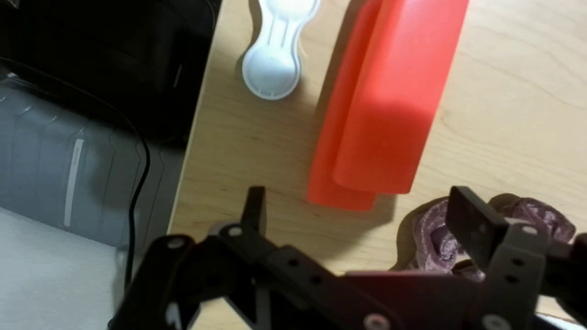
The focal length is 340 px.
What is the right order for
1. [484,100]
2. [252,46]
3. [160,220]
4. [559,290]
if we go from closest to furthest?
[559,290] < [252,46] < [484,100] < [160,220]

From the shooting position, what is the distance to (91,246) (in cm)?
89.8

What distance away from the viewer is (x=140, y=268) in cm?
9.6

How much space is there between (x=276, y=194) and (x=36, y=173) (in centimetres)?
88.2

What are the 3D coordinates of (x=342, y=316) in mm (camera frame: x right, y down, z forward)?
(10, 32, 71)

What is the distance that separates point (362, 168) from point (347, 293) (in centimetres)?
9.2

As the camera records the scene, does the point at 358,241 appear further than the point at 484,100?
Yes

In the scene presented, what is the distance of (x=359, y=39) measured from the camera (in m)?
0.162

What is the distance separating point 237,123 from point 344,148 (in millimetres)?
69

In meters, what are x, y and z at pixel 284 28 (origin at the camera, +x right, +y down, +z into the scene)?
(-0.005, -0.068, 0.167)

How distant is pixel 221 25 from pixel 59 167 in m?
0.851

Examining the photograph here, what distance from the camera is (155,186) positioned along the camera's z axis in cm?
85.8

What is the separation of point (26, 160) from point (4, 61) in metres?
0.236

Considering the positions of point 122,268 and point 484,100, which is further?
point 122,268

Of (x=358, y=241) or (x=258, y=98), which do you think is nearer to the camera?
(x=258, y=98)

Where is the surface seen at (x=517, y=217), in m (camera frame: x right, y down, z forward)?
(0.131, 0.030, 0.198)

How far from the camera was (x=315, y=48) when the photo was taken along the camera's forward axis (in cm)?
18.0

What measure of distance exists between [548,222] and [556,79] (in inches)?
3.22

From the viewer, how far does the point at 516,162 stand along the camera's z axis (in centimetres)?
20.6

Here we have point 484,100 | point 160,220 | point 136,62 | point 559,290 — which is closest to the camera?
point 559,290

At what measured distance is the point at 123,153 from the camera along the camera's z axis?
0.817 metres

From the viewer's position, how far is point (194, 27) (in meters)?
0.691

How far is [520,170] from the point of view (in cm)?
20.8
